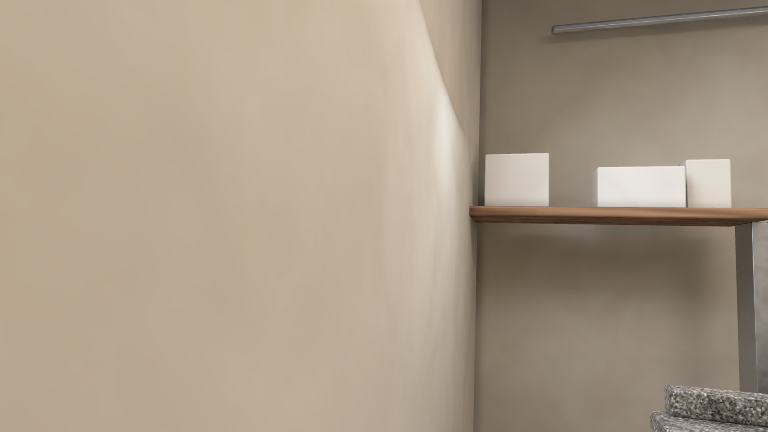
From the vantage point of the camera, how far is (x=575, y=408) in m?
2.100

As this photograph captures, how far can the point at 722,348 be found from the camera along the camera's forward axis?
1.973 metres

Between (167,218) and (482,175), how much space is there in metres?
2.155

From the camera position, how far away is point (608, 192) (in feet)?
5.871

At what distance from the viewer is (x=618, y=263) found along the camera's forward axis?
6.924ft

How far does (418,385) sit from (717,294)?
1726 mm

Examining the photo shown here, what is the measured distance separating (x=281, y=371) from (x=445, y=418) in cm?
104.4

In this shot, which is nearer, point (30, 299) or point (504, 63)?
point (30, 299)

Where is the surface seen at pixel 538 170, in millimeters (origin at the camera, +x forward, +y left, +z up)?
(1866, -613, 181)

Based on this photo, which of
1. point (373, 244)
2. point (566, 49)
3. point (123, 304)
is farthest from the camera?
point (566, 49)

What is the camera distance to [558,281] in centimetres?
217.0

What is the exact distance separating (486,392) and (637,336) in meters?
0.714

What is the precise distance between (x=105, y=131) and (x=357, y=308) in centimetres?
38.6

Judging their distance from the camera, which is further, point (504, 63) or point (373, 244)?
point (504, 63)

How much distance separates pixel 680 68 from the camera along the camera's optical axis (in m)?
2.120

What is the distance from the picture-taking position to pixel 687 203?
1788mm

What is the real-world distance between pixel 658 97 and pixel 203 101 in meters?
2.343

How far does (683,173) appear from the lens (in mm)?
1728

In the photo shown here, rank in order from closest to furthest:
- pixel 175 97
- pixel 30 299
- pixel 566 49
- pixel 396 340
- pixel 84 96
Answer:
1. pixel 30 299
2. pixel 84 96
3. pixel 175 97
4. pixel 396 340
5. pixel 566 49

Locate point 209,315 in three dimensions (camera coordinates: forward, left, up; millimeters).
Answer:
(287, 106, -61)

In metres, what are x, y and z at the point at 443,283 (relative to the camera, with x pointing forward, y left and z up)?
(1.225, -0.155, -0.176)

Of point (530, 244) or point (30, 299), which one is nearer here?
point (30, 299)

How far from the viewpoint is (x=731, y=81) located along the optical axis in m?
2.061
